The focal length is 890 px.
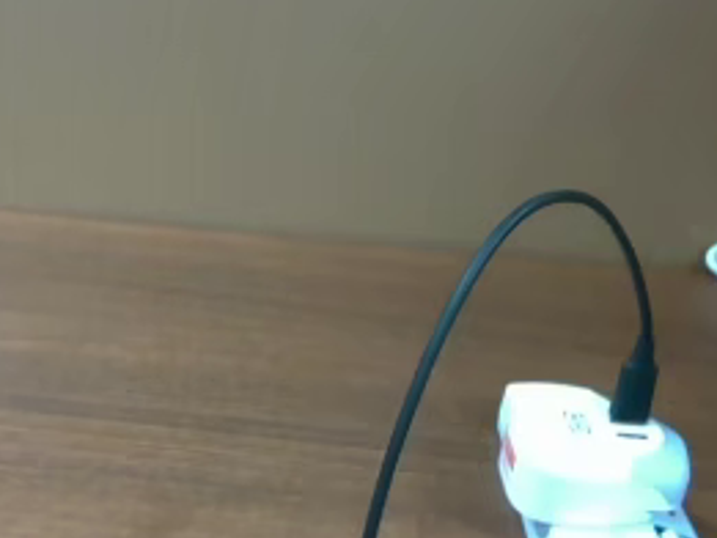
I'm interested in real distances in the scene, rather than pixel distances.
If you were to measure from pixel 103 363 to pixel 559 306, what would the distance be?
0.295 meters

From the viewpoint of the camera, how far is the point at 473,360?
51.4cm

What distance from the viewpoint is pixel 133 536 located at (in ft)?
1.149

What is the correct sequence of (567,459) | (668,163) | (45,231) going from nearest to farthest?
(567,459) < (45,231) < (668,163)

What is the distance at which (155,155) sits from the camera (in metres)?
0.609

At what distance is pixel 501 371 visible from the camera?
0.505 metres

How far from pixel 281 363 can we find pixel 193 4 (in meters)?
0.245

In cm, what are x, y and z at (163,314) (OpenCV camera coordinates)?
(-11.4, 2.6, 51.2)

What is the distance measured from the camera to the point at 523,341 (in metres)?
0.542

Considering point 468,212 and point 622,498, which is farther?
point 468,212

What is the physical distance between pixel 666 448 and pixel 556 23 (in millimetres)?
325

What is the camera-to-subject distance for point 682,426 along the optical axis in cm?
47.9

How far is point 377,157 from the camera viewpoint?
62.1 cm

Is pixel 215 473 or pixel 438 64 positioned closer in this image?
pixel 215 473

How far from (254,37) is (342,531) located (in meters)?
0.338

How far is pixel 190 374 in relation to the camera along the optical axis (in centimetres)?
45.9

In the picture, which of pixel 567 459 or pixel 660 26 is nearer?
pixel 567 459

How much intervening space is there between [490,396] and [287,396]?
10.9 centimetres

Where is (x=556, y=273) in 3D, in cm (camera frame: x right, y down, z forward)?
(13.7, 0.3, 63.4)

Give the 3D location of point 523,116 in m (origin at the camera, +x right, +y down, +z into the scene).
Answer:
(0.111, -0.104, 0.614)

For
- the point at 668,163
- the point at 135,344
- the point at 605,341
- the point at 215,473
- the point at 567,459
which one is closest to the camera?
the point at 567,459

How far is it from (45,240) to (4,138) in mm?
80

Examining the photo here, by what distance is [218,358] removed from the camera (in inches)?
18.89
